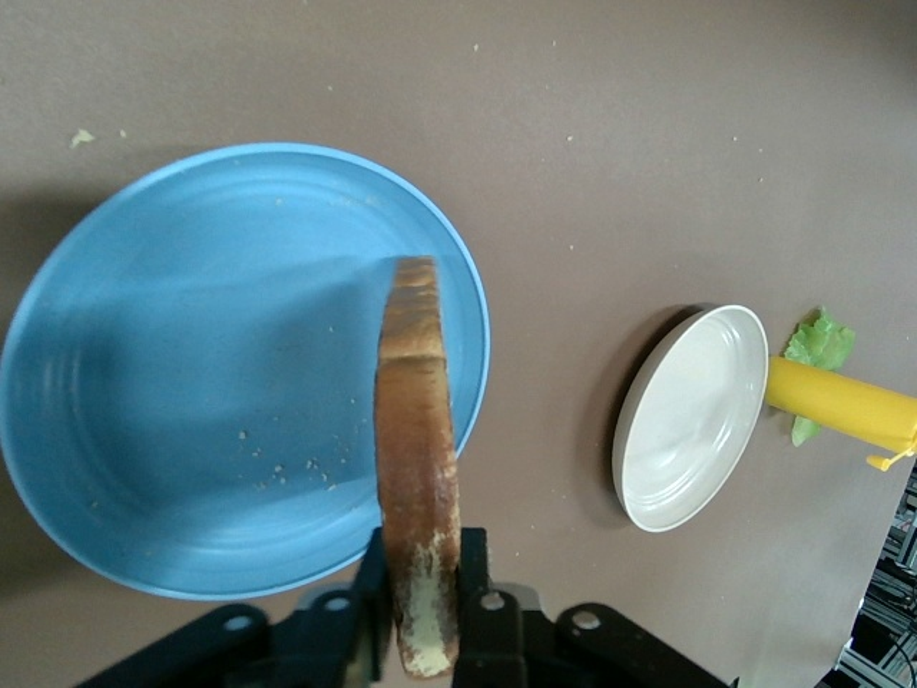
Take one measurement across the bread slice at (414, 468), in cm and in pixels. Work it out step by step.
Actual size ≈ 1.7 cm
Edges: (377, 470), (454, 466)
Apparent size = √((454 - 377)² + (470 - 466)²) = 77 px
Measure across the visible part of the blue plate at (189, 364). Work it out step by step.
Actual size ≈ 19.6 cm
Edges: (67, 550), (411, 186)
Apparent size = √((411 - 67)² + (550 - 186)²) = 501 px
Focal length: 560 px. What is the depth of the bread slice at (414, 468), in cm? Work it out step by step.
Distance = focal length · actual size / apparent size = 560 · 1.7 / 77 = 12.4 cm
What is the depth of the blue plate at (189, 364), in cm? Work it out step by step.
Distance = focal length · actual size / apparent size = 560 · 19.6 / 501 = 21.9 cm
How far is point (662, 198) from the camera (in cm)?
38.6
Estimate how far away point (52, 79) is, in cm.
18.3
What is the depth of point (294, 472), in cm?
27.4
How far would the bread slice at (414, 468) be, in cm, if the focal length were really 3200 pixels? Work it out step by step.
Distance = focal length · actual size / apparent size = 3200 · 1.7 / 77 = 70.6 cm
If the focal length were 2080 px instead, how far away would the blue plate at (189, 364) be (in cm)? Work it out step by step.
Distance = focal length · actual size / apparent size = 2080 · 19.6 / 501 = 81.4 cm
